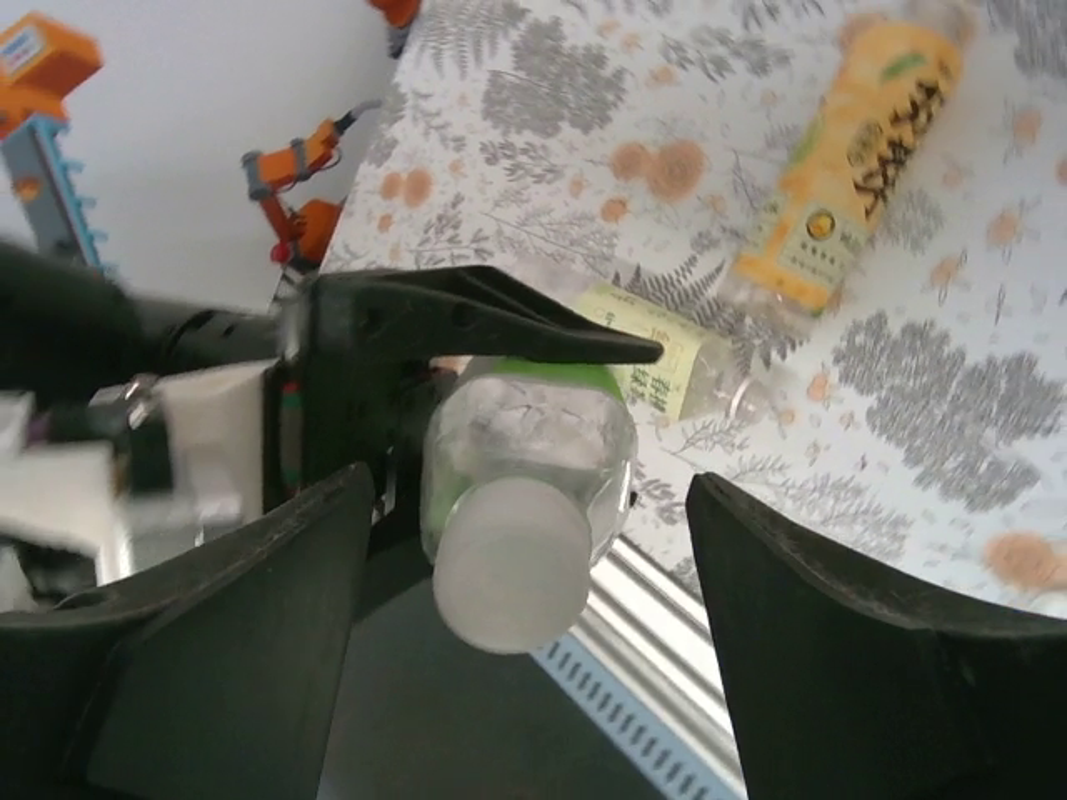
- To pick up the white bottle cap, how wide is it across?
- 3.2 centimeters
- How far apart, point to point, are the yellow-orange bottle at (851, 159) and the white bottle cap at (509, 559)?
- 33.4 centimeters
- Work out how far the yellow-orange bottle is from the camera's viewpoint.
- 35.9 centimeters
